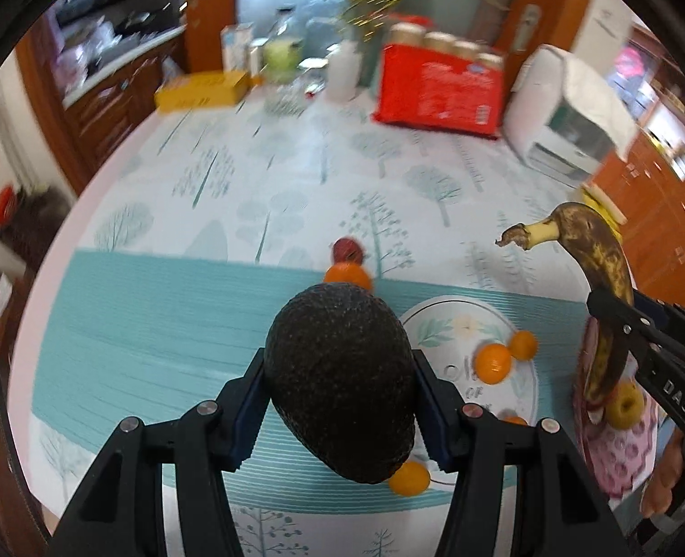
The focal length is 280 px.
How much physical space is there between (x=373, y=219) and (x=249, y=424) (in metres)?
0.281

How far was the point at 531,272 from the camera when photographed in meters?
0.326

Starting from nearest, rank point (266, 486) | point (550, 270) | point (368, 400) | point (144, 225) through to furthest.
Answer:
1. point (368, 400)
2. point (266, 486)
3. point (144, 225)
4. point (550, 270)

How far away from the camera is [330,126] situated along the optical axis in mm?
417

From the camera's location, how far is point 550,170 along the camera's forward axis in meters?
0.477

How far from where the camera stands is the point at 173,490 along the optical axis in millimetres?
153

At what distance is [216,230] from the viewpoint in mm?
285

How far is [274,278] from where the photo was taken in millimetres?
267

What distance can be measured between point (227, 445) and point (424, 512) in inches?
8.81

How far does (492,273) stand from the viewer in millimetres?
313

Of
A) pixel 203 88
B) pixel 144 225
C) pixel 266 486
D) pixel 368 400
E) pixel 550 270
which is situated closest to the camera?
pixel 368 400

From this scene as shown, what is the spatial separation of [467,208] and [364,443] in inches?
14.46

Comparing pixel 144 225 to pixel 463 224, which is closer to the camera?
pixel 144 225

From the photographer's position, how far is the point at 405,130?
0.446m

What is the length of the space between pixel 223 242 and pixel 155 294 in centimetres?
9.4

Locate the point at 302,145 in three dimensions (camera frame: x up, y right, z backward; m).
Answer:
(0.199, -0.058, -0.380)

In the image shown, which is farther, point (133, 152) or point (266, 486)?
point (133, 152)

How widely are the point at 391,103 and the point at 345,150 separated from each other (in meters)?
0.136

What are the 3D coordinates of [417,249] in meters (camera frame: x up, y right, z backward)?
(0.033, 0.085, -0.310)

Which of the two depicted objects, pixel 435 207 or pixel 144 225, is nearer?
pixel 144 225

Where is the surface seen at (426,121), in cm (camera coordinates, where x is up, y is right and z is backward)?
(28.2, 15.2, -43.0)

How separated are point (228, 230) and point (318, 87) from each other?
1.294 feet

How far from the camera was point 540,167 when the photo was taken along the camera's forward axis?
0.477 m
